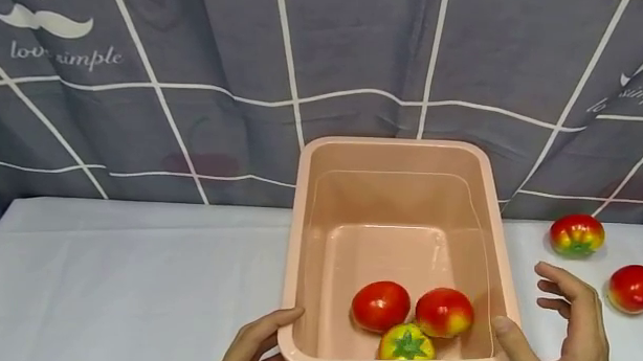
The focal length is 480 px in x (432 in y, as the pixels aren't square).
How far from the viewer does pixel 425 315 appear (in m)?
0.54

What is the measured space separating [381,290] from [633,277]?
0.35 m

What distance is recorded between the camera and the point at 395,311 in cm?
57.6

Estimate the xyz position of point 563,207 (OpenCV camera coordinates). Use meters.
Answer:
(0.362, 0.041, 0.685)

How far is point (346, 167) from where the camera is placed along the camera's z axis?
633 mm

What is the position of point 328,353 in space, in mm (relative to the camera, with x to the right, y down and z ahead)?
(7, 238, 583)

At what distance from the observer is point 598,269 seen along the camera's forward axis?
64.9 centimetres

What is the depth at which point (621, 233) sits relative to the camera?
0.70 m

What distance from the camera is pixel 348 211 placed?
69.0 centimetres

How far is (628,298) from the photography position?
0.58 meters

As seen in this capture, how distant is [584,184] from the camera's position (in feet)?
2.08

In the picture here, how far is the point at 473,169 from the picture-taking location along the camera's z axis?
589 millimetres

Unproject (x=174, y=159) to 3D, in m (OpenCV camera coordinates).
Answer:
(-0.190, -0.027, 0.684)

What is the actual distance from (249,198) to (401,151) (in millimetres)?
255

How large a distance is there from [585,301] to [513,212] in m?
0.32
